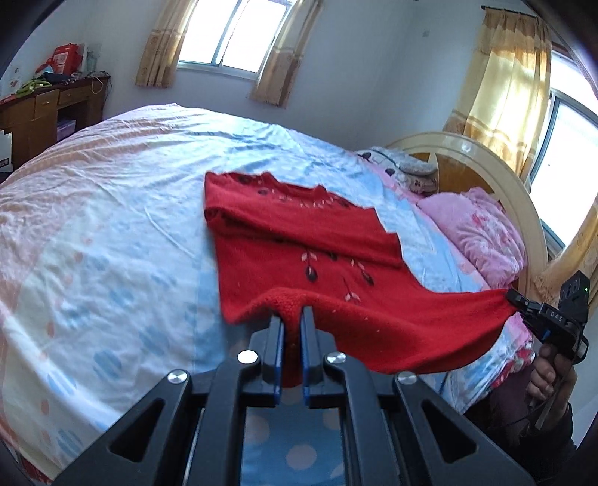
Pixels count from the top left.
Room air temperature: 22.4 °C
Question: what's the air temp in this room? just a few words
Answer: 22.4 °C

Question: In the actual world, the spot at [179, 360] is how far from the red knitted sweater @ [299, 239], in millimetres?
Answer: distance from the spot at [179, 360] to the red knitted sweater @ [299, 239] is roughly 229 millimeters

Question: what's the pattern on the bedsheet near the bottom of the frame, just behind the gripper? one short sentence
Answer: It has pale round dots on a blue background.

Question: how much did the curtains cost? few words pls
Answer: Can't tell from the photo.

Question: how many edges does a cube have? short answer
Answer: 12 edges

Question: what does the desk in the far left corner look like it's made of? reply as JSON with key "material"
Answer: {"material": "wood"}

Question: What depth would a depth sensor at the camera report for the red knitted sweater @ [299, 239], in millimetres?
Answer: The distance from the camera to the red knitted sweater @ [299, 239] comes out to 332 millimeters.

